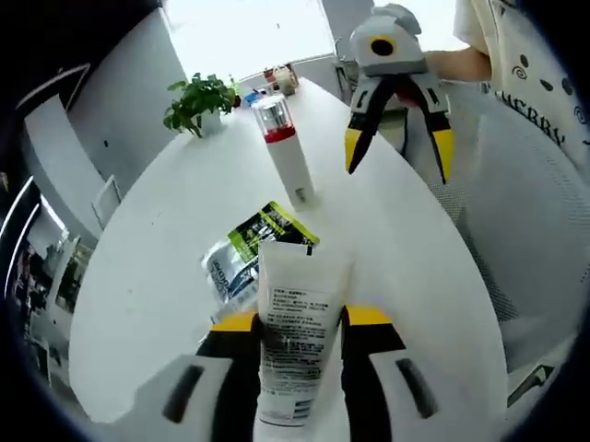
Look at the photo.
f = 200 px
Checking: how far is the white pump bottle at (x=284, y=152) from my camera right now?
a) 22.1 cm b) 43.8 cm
a
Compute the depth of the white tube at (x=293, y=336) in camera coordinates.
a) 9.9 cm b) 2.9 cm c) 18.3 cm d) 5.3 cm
a
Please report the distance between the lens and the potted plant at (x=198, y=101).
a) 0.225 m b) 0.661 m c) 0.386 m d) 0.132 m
b
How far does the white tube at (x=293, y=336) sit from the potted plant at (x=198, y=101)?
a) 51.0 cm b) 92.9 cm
b
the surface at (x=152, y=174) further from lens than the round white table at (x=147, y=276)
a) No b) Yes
b
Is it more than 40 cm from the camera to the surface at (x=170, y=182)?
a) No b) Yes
b
